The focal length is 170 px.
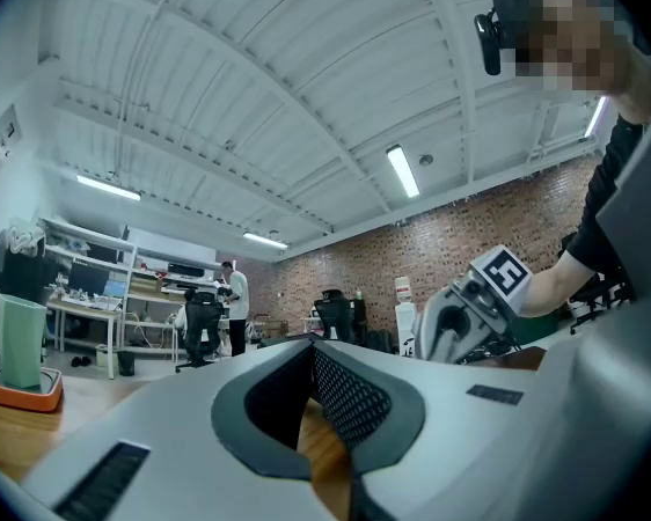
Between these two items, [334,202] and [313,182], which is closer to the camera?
[313,182]

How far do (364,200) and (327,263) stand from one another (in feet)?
5.644

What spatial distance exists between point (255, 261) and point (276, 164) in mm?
4458

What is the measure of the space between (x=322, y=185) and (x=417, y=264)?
2.260 m

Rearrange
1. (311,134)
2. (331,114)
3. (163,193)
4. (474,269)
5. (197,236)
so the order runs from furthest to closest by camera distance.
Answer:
(197,236) > (163,193) > (311,134) > (331,114) > (474,269)

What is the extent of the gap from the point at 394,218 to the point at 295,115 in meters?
2.649

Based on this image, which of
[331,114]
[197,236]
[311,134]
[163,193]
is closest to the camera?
[331,114]

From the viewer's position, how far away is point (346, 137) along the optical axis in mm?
2005

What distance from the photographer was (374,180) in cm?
285.8

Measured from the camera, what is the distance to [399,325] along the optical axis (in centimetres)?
288.0

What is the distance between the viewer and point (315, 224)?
154.58 inches

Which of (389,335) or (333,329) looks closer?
(333,329)

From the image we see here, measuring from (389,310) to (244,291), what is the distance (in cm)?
262.7

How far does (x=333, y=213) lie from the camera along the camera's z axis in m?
3.847

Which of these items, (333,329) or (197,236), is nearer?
(333,329)

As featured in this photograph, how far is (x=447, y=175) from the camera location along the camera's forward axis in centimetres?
274.4

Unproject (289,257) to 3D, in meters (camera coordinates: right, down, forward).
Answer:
(-1.076, -0.083, 5.084)

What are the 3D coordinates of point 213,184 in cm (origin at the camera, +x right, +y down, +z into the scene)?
(-186.8, -126.8, 246.3)

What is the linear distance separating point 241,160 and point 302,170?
3.042ft

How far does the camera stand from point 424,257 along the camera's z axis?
119.28 inches

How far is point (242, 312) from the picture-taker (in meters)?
2.470

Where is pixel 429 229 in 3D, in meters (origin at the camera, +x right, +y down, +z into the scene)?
(1.972, -0.568, 3.045)

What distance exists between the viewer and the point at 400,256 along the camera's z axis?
3303 mm
